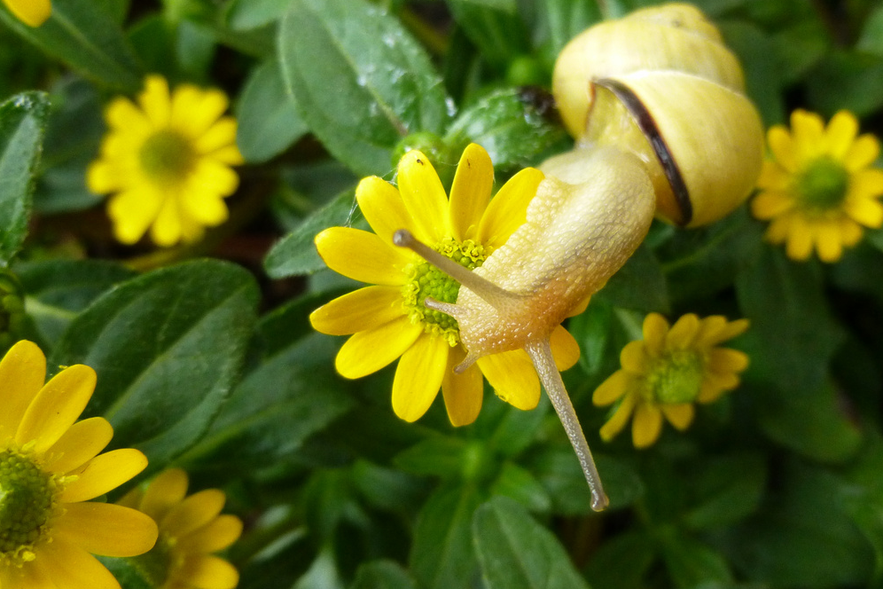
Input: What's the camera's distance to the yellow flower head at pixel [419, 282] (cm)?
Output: 9.6
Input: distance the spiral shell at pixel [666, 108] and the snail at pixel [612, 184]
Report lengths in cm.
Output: 0.8
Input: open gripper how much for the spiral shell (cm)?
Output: 2.0
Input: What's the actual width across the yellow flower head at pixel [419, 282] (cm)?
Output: 2.1
